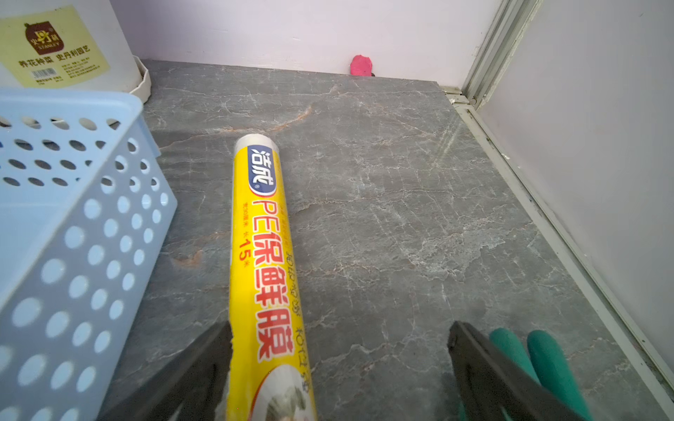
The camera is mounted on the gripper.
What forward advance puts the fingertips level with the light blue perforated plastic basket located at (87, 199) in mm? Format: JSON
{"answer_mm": 35}

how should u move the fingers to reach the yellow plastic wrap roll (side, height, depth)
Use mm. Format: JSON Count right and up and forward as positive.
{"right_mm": -29, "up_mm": -23, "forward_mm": -7}

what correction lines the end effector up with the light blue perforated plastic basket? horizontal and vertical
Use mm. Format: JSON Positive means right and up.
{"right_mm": -116, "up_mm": 41}

